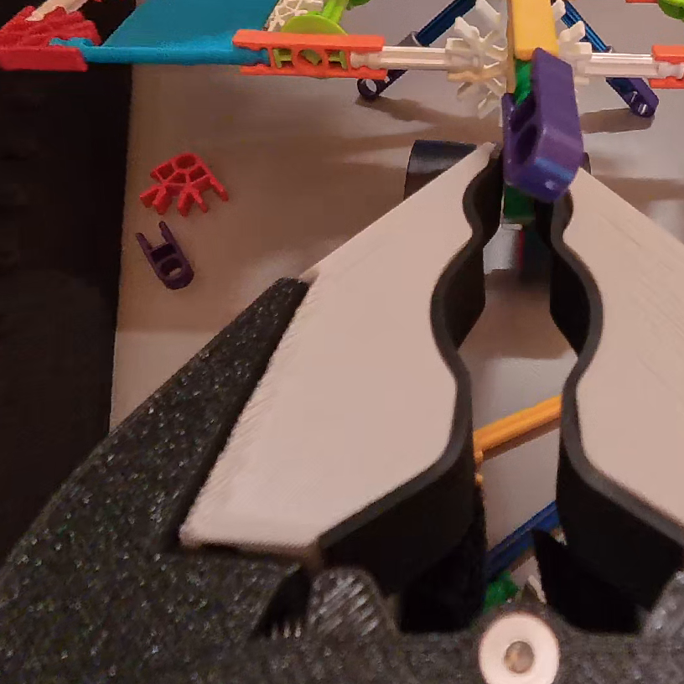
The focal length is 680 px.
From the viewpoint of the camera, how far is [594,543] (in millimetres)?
76

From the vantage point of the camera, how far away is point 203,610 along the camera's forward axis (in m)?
0.07

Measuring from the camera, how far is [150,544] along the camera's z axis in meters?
0.07

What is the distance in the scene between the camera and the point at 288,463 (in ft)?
0.25

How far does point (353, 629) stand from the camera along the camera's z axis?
0.205 feet

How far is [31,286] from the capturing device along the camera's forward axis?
0.22 meters

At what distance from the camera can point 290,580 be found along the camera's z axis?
68mm

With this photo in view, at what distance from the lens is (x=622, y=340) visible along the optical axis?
0.264 feet
